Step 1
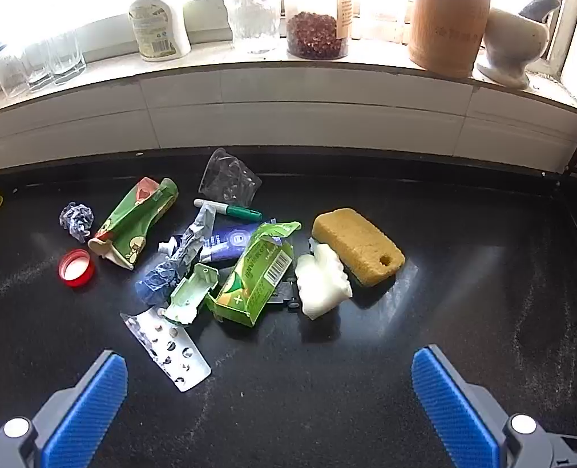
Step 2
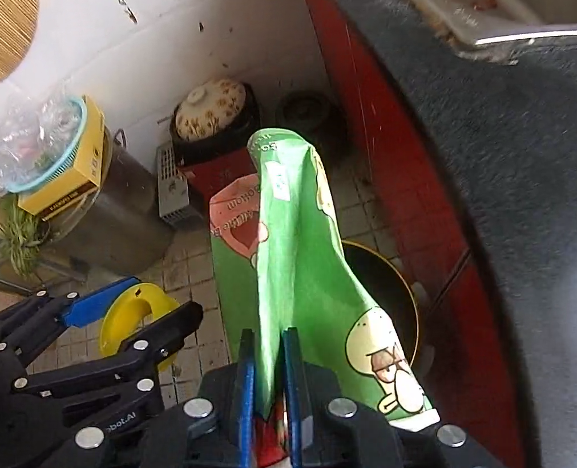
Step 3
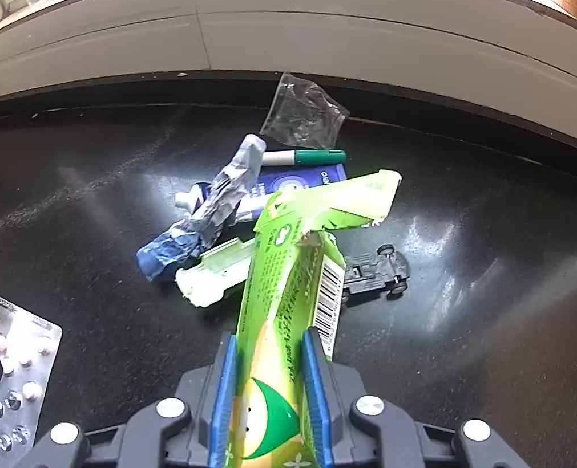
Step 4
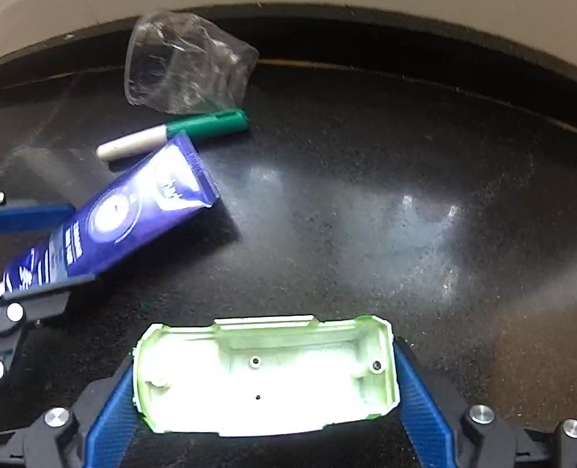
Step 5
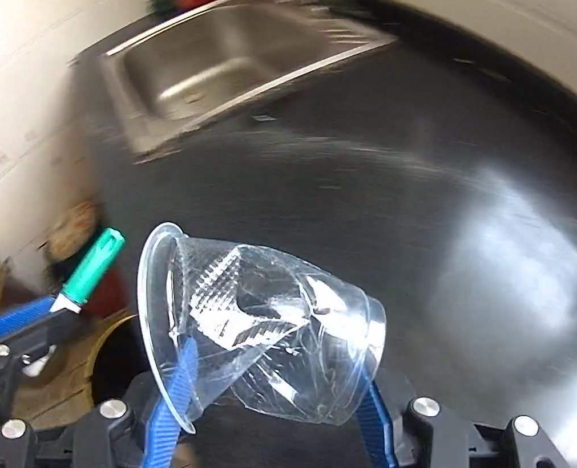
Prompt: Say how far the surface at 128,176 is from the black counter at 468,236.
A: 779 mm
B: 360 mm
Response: B

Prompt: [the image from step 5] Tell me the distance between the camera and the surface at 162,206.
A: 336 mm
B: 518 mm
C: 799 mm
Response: A

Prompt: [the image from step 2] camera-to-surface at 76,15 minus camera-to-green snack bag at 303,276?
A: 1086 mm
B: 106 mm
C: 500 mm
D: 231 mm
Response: C

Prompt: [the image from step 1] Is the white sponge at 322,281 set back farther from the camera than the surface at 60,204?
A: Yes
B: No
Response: B

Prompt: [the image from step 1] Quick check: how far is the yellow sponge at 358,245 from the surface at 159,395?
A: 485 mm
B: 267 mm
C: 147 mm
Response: B

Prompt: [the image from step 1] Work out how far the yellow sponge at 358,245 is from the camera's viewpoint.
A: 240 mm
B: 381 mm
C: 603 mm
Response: B

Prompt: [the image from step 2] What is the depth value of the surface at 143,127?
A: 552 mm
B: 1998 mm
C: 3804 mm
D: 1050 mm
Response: D

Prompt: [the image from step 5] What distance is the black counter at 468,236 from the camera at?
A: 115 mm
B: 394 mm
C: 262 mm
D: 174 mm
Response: C

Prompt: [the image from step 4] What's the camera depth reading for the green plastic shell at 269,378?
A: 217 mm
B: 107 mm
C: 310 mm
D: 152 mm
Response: B

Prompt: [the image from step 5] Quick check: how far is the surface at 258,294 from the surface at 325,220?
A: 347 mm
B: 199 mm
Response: B

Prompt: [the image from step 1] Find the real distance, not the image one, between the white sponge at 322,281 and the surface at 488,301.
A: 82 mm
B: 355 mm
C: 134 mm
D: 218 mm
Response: D

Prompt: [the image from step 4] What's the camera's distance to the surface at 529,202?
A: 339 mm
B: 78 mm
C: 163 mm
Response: C

